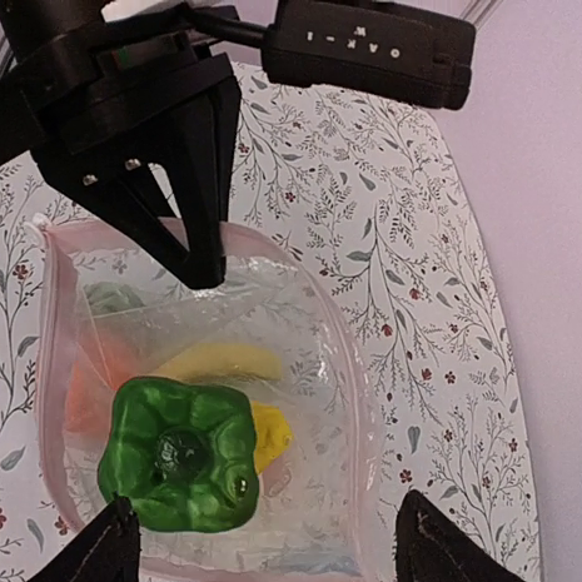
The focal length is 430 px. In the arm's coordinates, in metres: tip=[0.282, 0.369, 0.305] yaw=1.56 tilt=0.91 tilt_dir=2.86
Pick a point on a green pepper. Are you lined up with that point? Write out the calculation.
Green pepper: pixel (182, 438)
Going straight down, the gripper lands at: (203, 499)
Offset right in the image: about -0.008 m
Offset up in the image: about 0.026 m
Image right, in the arm's axes = (cos(yaw), sin(yaw)) = (cos(1.56), sin(1.56)) = (0.011, 1.000)
Image up, in the arm's axes = (-sin(yaw), cos(yaw)) = (-1.000, 0.011)
Move = offset right * image right + offset up * image up = -0.008 * (0.011, 1.000) + 0.026 * (-1.000, 0.011) = (-0.026, -0.008) m
Goal = tip + move = (0.282, 0.369) + (-0.026, -0.008) = (0.256, 0.361) m
Distance to move = sqrt((-0.026)^2 + (-0.008)^2) = 0.027 m
Lined up (within 0.02 m)? 0.027 >= 0.02, so no
